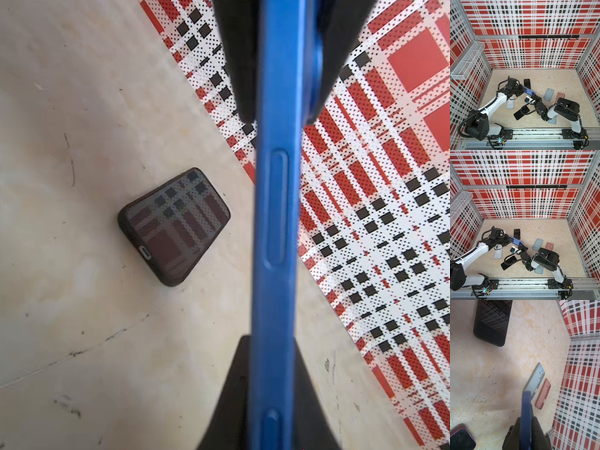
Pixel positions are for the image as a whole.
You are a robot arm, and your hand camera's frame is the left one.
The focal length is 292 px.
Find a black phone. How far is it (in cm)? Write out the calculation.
Pixel: (174, 225)
Endpoints: (153, 189), (202, 254)
Apparent size = sqrt((202 - 153)^2 + (254 - 189)^2) = 81 px
True size ≈ 7.4 cm
Depth = focal length * true size / apparent size = 292 * 7.4 / 81 = 26.7 cm
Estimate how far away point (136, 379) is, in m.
0.174
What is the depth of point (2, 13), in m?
0.237
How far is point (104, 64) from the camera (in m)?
0.326
